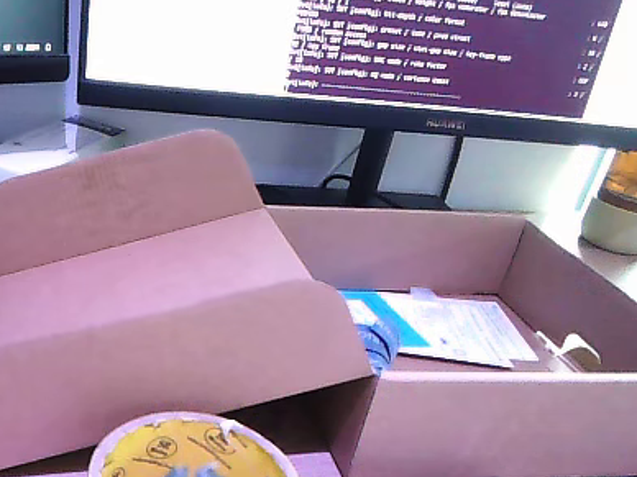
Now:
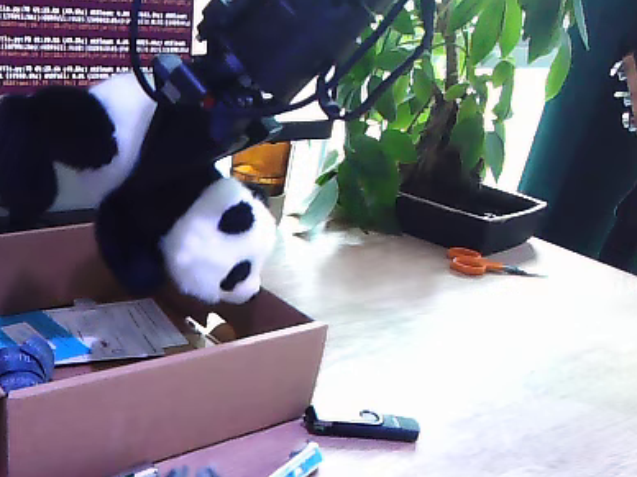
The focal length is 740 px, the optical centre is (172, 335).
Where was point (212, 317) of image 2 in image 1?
[573, 338]
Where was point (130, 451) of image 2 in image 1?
[478, 463]
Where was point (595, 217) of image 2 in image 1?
out of view
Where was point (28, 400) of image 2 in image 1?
[397, 385]
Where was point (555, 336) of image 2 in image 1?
out of view
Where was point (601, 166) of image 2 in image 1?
out of view
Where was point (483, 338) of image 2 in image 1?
out of view
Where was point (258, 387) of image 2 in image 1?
out of view
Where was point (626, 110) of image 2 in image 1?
out of view
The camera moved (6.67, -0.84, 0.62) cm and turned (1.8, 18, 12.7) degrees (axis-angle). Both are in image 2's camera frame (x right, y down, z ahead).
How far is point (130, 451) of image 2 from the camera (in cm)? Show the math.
Same point in image 1: (478, 463)
Lens distortion: small
With the camera's turn undone = (478, 463) rotated by (-1.8, -18, -12.7) degrees = (253, 435)
Parallax in x = 253 − 130 = 123 px
Pixels from centre = 253 − 172 = 81 px
Depth = (focal length × move right − pixels from centre × move ahead) ÷ parallax = (740 × 6.67 − 81 × 0.62) ÷ 123 = (4935.8 − 50.22) ÷ 123 = 4885.58 ÷ 123 = 39.7 cm
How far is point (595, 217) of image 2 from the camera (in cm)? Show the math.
Same point in image 1: out of view, so can't triangulate
Estimated depth ≈ 102.4 cm
